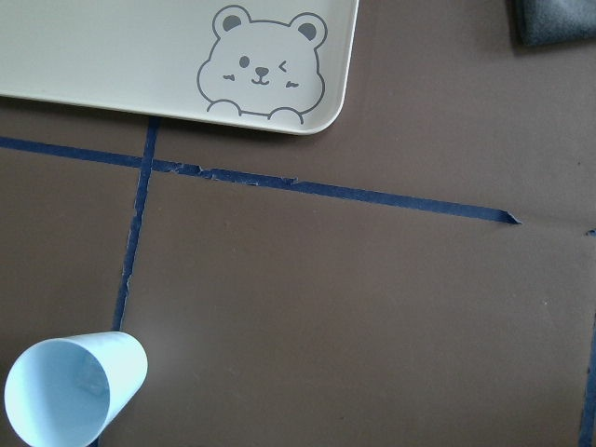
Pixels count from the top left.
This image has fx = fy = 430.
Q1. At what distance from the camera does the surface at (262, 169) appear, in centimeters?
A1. 37.3 centimeters

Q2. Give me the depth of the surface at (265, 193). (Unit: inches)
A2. 14.6 inches

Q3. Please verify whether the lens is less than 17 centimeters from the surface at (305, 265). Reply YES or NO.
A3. NO

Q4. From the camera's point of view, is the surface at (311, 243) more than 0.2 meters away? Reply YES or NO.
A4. YES

